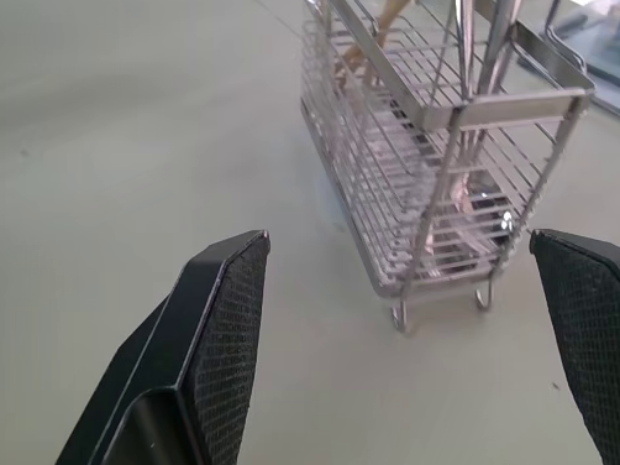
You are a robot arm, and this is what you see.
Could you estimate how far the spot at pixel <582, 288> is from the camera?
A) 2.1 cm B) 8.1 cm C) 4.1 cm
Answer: B
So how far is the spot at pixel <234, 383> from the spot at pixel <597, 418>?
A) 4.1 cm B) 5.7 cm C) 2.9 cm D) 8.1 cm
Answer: B
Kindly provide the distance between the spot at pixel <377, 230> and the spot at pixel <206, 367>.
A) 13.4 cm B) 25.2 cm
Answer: B
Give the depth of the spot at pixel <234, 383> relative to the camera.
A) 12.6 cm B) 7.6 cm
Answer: B
